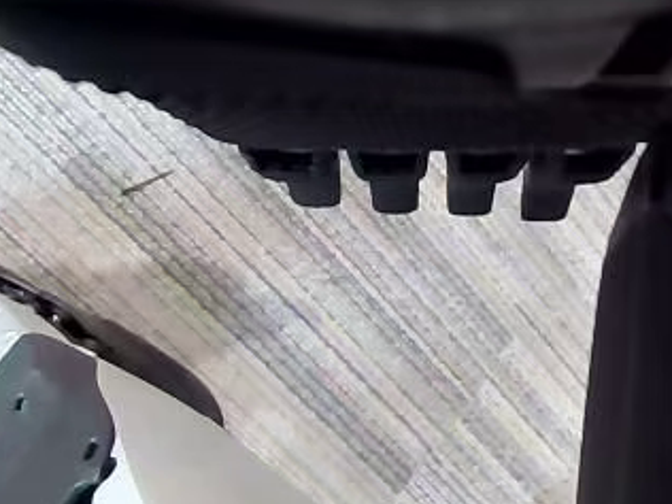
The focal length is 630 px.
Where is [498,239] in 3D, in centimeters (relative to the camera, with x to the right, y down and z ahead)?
(13.7, -1.1, 52.6)

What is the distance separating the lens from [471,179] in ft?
0.380

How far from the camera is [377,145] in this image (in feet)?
0.231

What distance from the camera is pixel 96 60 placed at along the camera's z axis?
0.199ft

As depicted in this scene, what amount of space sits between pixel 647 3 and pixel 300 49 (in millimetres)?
27

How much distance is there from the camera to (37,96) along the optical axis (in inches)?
17.41

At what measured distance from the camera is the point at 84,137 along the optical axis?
1.458 feet

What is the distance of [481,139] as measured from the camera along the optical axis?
0.063 metres

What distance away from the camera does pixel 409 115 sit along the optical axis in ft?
0.203

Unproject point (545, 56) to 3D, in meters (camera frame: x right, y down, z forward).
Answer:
(0.017, -0.016, 0.050)

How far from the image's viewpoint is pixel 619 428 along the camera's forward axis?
56 millimetres

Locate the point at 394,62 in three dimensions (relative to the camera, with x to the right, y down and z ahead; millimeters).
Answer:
(5, -16, 53)

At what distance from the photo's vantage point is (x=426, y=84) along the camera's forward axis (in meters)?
0.055

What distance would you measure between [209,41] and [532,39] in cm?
2.6

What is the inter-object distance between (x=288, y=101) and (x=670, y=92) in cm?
3.4
